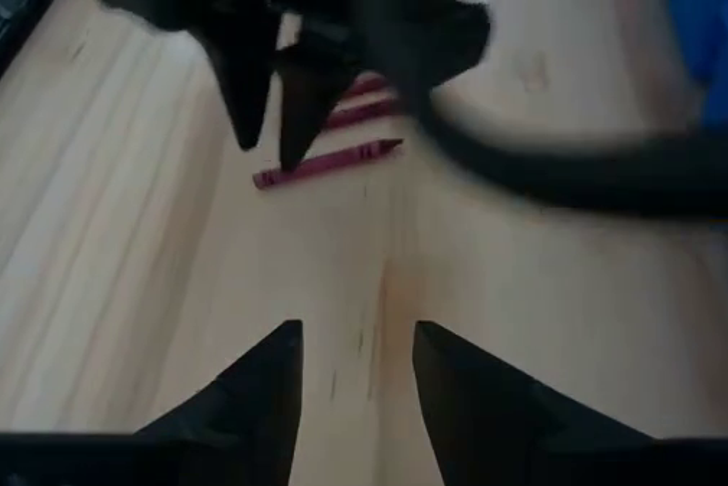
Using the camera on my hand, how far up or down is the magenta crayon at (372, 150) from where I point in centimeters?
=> 2.3 cm up
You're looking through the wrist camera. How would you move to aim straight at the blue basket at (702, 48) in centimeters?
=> 18.0 cm right and 7.8 cm up
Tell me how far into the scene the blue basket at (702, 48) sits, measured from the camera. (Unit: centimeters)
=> 23.1 cm
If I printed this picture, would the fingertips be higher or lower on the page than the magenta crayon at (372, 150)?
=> lower
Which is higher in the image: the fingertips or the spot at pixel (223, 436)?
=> the fingertips
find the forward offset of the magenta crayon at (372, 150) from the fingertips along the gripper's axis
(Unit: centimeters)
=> 18.9 cm
